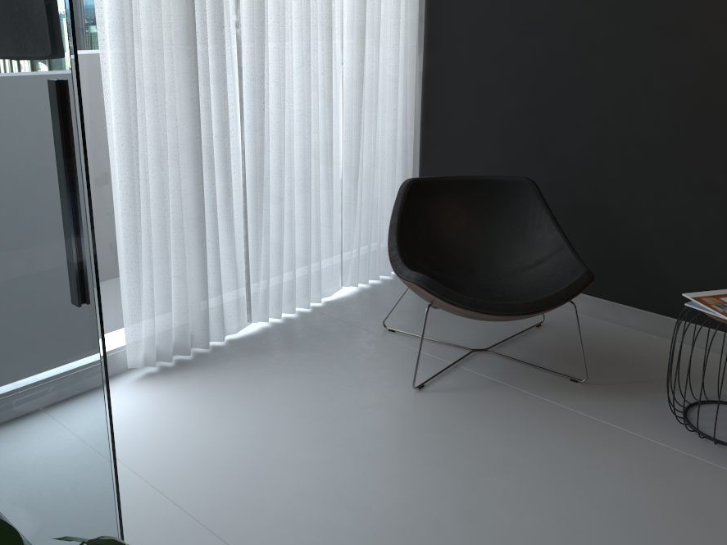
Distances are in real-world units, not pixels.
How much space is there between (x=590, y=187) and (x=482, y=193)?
1.69ft

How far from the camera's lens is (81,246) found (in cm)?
134

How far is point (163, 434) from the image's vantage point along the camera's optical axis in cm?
251

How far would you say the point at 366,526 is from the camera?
2.09m

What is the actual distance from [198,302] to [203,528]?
115 cm

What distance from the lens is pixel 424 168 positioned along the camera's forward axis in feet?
12.9

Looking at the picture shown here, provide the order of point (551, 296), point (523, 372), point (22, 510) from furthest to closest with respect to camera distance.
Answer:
point (523, 372)
point (551, 296)
point (22, 510)

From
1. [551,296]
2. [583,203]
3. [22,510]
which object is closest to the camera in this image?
[22,510]

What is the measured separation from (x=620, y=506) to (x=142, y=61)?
2.15m

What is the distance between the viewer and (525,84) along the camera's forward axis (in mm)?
3415

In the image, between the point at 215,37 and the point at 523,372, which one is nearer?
the point at 215,37

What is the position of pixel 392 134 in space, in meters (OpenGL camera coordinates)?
(0.15, 0.71, -3.69)

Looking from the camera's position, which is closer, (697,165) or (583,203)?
(697,165)

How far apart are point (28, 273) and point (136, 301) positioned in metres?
1.54

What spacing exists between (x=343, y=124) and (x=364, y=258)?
0.72 m

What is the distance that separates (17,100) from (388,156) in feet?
8.74

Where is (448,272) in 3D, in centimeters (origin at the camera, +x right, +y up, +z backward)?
(36, 0, -310)

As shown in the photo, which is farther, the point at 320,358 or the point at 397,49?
the point at 397,49

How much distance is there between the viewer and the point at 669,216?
3137 mm

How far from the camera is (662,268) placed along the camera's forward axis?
3.22 m

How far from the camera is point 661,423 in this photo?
2.63 meters

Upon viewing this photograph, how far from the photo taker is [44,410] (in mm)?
1370

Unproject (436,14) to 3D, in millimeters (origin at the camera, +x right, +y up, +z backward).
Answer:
(375, 1323, -3640)
